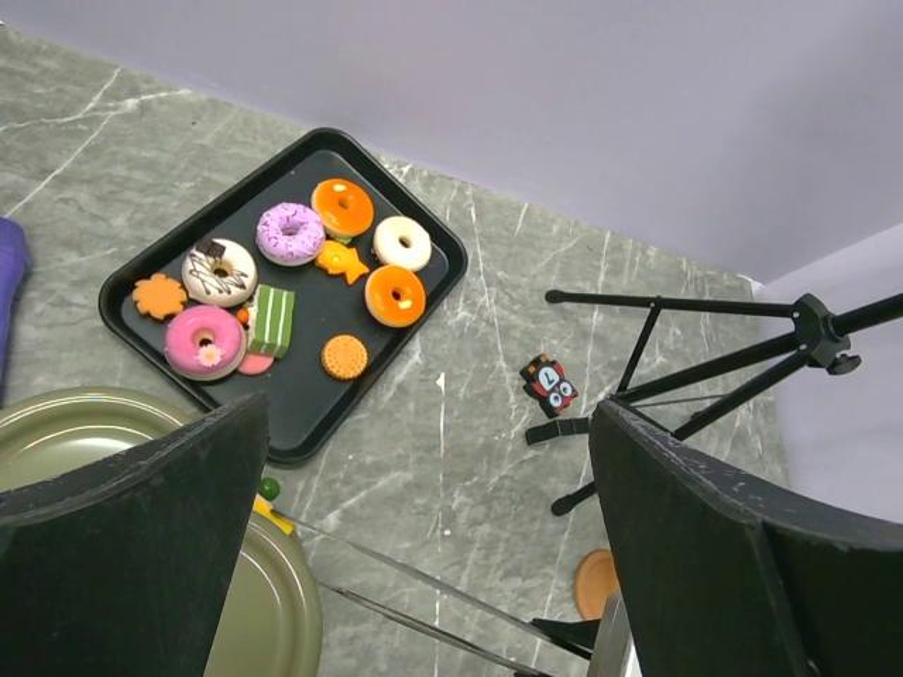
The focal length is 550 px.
The pink donut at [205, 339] right of hand?
no
would sliding the black tray at [308, 402] to the right take it further from the gripper?
no
Advancing 39 cm: do the gripper fingertips pass the black tray at [308, 402]?
yes
